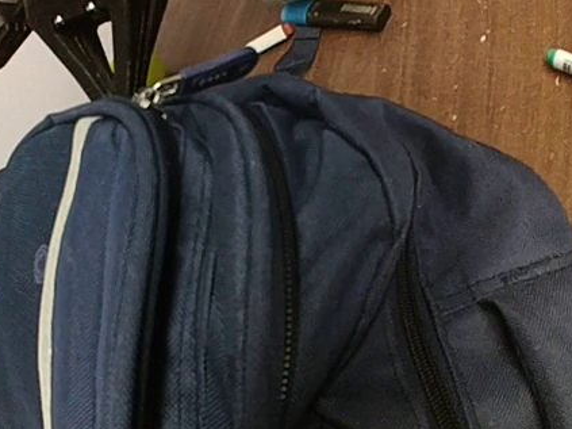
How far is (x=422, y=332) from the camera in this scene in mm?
146

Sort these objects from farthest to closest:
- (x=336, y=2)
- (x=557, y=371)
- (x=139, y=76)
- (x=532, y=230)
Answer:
(x=336, y=2) > (x=139, y=76) > (x=532, y=230) > (x=557, y=371)

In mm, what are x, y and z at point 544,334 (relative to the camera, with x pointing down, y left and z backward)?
(39, -88, -134)

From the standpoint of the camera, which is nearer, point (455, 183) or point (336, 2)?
point (455, 183)

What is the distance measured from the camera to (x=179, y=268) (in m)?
0.114

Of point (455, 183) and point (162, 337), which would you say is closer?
point (162, 337)

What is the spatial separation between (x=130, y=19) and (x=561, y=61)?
231 millimetres

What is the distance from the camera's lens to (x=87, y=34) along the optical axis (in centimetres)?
20.0

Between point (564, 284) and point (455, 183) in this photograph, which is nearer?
point (564, 284)

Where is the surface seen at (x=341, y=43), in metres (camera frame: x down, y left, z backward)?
(-0.136, -0.046, -0.347)

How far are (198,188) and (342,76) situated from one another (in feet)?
0.794

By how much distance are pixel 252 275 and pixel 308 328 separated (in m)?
0.029

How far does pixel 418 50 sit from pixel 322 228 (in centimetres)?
21.5

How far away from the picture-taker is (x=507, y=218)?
15.5 centimetres

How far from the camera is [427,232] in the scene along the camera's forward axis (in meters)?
0.159

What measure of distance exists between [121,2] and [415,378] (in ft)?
0.619

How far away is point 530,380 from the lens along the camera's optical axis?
0.132 meters

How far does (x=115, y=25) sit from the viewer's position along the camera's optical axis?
180 millimetres

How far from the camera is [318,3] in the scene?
0.356 metres

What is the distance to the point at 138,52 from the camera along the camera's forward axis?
0.636 feet

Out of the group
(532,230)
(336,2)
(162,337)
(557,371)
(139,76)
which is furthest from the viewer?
(336,2)

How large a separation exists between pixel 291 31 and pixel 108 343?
0.351 metres

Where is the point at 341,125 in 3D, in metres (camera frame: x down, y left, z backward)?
(-0.031, -0.020, -0.158)
